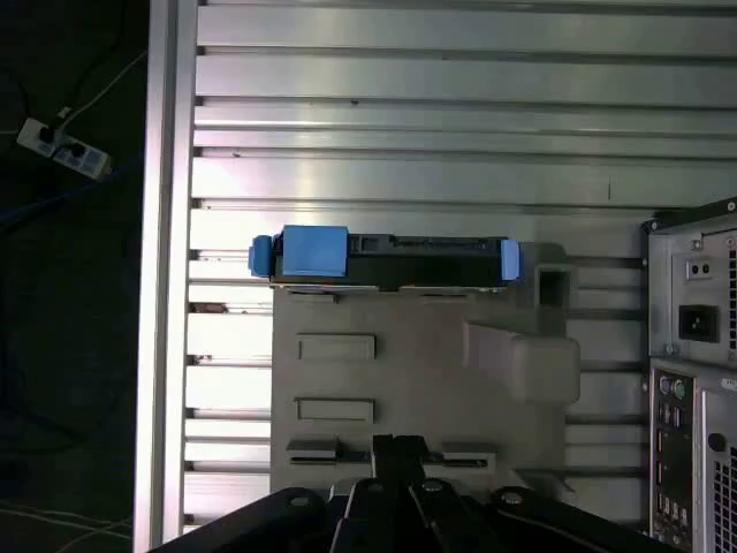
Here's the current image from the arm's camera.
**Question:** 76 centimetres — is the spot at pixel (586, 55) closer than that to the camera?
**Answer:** Yes.

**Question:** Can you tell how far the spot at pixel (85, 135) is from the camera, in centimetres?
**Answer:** From the lens, the spot at pixel (85, 135) is about 117.3 centimetres away.

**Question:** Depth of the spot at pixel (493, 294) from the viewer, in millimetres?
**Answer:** In camera coordinates, the spot at pixel (493, 294) has a depth of 336 millimetres.

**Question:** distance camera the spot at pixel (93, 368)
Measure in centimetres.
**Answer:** In this image, the depth of the spot at pixel (93, 368) is roughly 115.7 centimetres.

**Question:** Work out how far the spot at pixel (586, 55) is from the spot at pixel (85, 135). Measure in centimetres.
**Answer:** The actual distance between the spot at pixel (586, 55) and the spot at pixel (85, 135) is close to 123.2 centimetres.

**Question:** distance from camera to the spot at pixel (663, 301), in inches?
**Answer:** From where the picture was taken, the spot at pixel (663, 301) is about 13.2 inches away.

